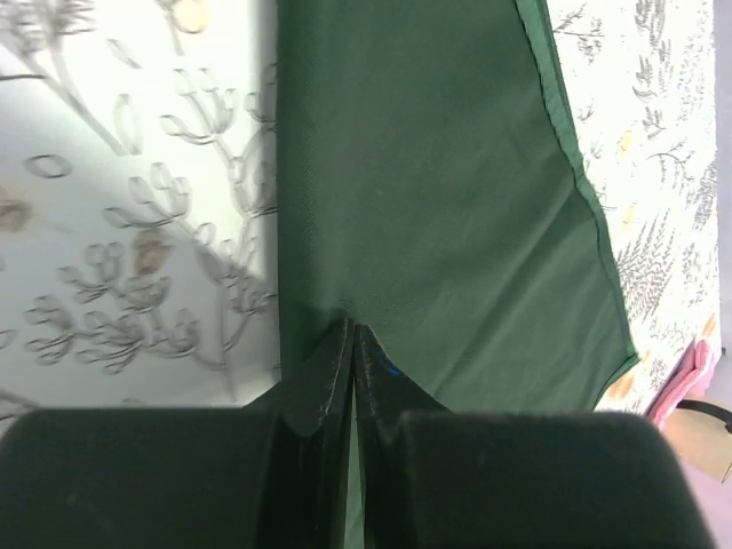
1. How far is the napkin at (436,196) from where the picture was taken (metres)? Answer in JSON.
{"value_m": 0.157}
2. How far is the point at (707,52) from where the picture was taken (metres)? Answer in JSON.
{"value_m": 0.262}
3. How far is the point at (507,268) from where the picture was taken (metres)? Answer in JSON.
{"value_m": 0.201}
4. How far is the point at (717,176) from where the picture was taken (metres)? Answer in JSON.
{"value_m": 0.366}
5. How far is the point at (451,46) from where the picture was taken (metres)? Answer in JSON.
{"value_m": 0.139}
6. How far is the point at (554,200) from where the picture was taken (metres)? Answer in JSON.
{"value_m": 0.210}
